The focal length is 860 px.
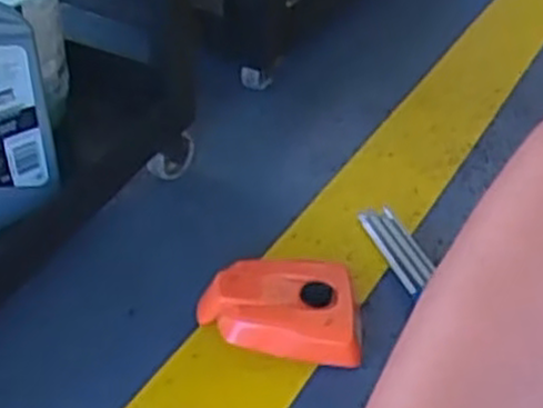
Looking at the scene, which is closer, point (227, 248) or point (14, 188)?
point (14, 188)

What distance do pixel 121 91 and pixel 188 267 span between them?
0.571 ft

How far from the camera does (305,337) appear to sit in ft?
2.22

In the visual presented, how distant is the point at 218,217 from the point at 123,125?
13.5cm

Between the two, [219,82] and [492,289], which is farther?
[219,82]

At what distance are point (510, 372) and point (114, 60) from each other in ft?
2.02

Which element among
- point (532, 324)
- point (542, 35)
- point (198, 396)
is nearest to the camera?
point (532, 324)

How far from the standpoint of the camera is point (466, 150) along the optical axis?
0.94 metres

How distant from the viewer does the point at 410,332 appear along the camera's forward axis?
304 millimetres

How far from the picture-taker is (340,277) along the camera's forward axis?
0.72m

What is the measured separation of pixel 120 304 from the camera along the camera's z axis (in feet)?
2.35

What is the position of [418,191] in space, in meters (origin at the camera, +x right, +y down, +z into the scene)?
(0.150, -0.013, 0.871)

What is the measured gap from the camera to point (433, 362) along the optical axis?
287mm

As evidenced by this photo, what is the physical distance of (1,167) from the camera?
66.5 centimetres

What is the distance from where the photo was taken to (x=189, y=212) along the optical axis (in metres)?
0.83

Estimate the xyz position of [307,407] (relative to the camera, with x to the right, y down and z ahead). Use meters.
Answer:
(0.027, 0.153, 0.652)

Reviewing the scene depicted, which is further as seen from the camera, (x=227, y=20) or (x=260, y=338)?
(x=227, y=20)

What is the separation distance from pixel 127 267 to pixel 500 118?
0.47m

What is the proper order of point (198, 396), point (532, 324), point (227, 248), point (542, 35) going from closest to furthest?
point (532, 324), point (198, 396), point (227, 248), point (542, 35)

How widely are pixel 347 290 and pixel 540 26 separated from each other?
2.192 feet

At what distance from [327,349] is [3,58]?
0.33m

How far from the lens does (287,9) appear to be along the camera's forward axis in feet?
3.10

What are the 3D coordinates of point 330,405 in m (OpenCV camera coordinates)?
(0.045, 0.152, 0.653)
